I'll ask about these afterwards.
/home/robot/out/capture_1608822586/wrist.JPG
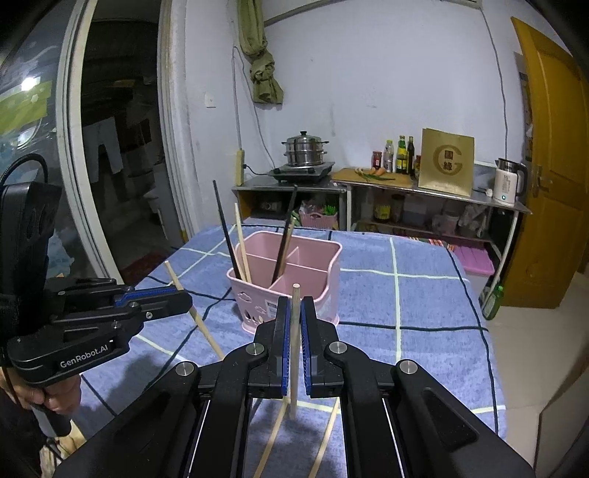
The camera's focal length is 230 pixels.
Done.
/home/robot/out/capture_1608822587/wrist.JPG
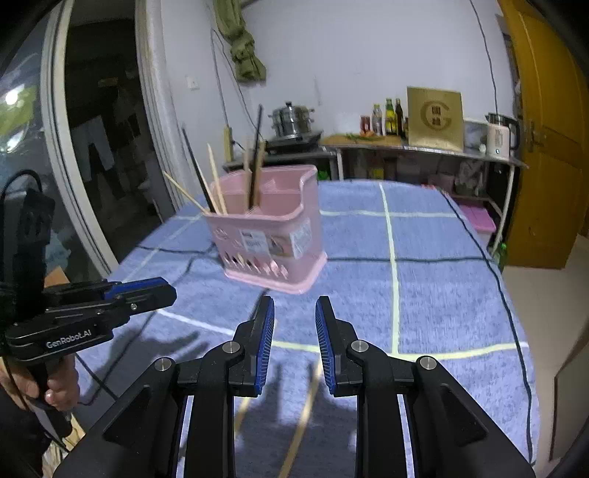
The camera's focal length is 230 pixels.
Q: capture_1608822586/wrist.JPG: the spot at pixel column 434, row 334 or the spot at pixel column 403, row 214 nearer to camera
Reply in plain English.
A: Between the spot at pixel column 434, row 334 and the spot at pixel column 403, row 214, the one more in the foreground is the spot at pixel column 434, row 334.
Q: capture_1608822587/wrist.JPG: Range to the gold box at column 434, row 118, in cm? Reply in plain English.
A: Looking through the camera, the gold box at column 434, row 118 is about 78.9cm away.
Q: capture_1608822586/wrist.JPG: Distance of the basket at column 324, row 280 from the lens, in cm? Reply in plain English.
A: The camera's distance to the basket at column 324, row 280 comes out to 28.8cm.
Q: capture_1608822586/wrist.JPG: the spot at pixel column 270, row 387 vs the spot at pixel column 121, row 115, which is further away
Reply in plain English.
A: Out of the spot at pixel column 270, row 387 and the spot at pixel column 121, row 115, the one further from the camera is the spot at pixel column 121, row 115.
